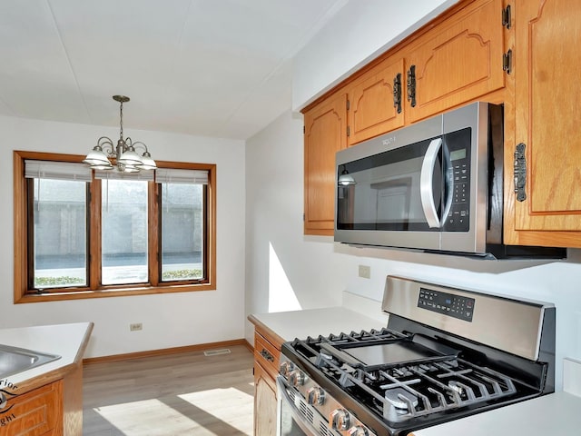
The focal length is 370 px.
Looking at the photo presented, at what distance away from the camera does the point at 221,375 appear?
12.0ft

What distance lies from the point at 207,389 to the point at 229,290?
141cm

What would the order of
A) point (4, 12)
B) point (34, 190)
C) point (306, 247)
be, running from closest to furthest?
point (4, 12), point (306, 247), point (34, 190)

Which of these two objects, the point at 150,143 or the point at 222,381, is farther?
the point at 150,143

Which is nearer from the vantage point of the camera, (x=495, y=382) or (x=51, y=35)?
(x=495, y=382)

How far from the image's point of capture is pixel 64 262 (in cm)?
403

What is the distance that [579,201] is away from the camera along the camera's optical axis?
877mm

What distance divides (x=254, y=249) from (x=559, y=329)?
11.1 ft

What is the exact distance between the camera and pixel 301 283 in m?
3.19

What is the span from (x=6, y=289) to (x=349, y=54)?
391 cm

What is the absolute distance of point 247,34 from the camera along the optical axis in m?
2.05

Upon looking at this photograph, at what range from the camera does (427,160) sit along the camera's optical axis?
1.20 metres

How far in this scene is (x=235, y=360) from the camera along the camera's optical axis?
4.08 m

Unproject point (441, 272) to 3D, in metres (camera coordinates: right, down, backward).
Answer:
(0.71, 0.26, -1.76)

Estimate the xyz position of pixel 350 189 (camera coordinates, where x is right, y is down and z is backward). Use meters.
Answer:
(0.27, -0.13, -1.70)

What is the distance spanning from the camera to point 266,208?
3.98 meters

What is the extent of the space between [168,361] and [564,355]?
12.3 feet

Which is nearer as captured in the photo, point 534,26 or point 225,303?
point 534,26

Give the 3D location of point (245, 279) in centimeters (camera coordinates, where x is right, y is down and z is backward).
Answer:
(-56, 76, -466)

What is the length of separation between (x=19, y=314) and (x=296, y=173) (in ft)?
10.2

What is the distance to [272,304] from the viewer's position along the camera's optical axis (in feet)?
12.4

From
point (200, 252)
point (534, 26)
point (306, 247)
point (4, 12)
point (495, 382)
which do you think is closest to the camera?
point (534, 26)

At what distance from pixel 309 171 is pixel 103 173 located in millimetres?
2829
